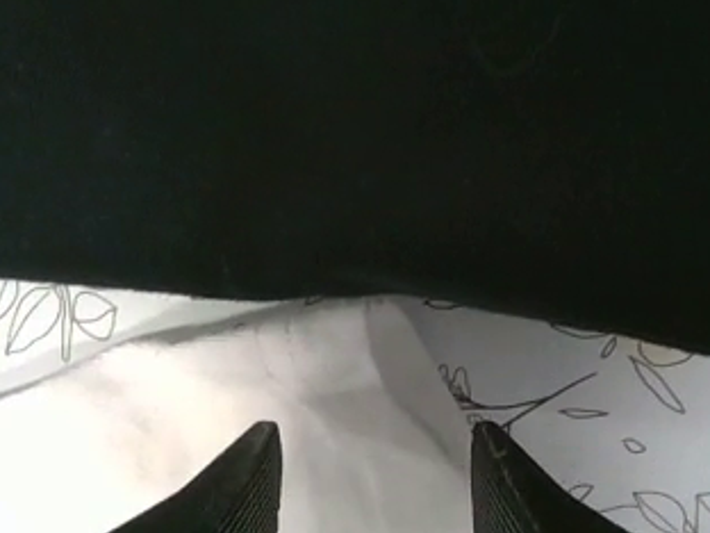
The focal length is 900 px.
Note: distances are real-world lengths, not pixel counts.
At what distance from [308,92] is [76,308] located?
0.259ft

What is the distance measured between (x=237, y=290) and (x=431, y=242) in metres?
0.029

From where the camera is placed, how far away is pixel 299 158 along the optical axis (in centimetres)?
11.8

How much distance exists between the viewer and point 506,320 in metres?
0.155

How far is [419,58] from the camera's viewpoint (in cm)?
11.4

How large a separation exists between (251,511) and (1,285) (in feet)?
0.287

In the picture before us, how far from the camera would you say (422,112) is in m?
0.114

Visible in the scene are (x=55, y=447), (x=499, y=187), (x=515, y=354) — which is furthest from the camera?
(x=55, y=447)

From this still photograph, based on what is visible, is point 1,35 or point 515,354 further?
point 515,354

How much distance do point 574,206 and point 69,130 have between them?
0.069m

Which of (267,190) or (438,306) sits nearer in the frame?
(267,190)

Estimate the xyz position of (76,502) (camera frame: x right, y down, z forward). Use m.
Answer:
(-0.057, 0.048, 0.182)

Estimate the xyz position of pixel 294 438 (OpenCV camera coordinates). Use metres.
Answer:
(-0.011, 0.033, 0.168)

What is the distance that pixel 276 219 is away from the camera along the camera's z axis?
0.119 metres

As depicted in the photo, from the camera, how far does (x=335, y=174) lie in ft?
0.384

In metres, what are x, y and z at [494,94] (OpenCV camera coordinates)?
(0.017, -0.021, 0.112)

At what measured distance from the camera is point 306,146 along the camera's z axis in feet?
0.385

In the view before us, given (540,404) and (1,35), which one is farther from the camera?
(540,404)

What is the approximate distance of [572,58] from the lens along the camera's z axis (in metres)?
0.111

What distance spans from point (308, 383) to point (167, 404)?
29 mm

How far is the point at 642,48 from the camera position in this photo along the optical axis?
10.9cm

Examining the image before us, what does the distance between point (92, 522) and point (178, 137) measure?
97 millimetres

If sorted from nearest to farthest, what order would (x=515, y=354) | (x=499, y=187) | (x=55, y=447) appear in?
(x=499, y=187) < (x=515, y=354) < (x=55, y=447)
